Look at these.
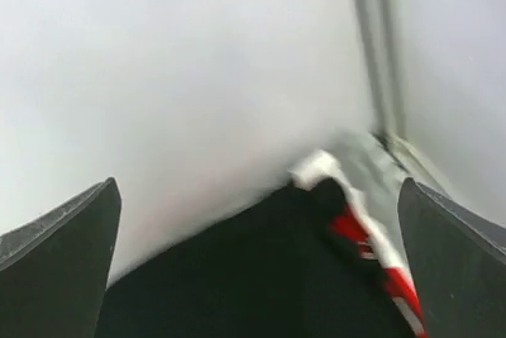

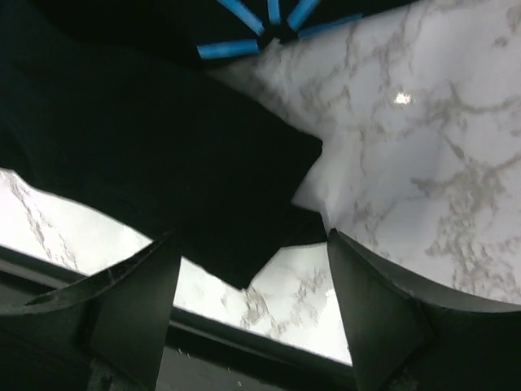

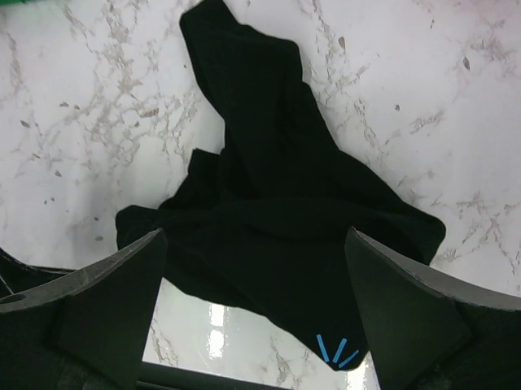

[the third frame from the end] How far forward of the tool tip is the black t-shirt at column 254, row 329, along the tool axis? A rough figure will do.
About 7 centimeters.

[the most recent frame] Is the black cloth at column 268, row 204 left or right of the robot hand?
Right, that's it.

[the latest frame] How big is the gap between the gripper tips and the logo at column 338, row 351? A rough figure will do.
15 centimeters from the fingertips.

